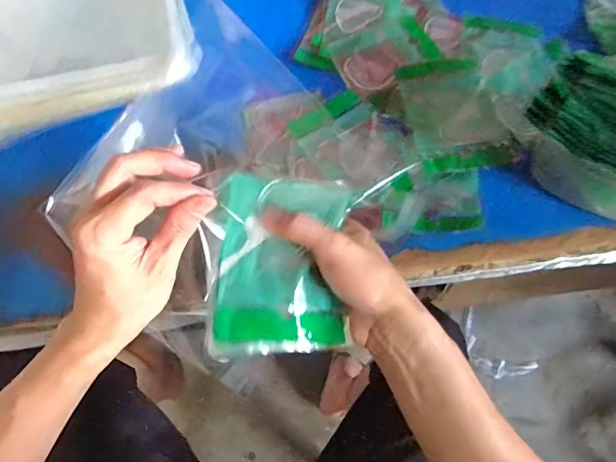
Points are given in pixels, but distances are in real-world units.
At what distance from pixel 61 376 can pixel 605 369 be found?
1.205 meters

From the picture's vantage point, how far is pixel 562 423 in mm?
1070

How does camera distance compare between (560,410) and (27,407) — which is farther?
(560,410)

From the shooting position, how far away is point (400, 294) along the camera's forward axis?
32.3 centimetres

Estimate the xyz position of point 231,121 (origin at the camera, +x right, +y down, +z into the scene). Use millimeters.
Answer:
(-92, -132, 536)

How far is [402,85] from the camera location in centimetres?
56.7

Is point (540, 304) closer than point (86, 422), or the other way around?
point (86, 422)

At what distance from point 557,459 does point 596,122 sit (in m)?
0.960

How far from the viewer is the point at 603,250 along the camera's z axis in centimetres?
49.6

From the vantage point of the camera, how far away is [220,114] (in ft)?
1.763

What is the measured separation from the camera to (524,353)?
1.144 meters

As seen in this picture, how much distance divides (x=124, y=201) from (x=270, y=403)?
2.939 feet

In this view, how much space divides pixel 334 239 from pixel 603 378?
107.5 cm

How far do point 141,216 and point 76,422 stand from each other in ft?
1.159

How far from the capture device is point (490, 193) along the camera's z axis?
0.498m

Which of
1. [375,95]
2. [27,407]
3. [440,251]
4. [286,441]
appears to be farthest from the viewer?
[286,441]

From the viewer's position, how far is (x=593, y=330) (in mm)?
1130

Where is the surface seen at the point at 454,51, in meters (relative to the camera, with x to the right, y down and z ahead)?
(0.195, -0.239, 0.597)

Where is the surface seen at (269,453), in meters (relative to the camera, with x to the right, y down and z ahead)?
(-0.089, 0.517, 1.033)

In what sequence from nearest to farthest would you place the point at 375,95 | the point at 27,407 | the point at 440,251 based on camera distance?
1. the point at 27,407
2. the point at 440,251
3. the point at 375,95

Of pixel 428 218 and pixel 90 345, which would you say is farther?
pixel 428 218

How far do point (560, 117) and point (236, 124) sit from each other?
0.340 m

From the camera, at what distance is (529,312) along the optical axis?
1137mm
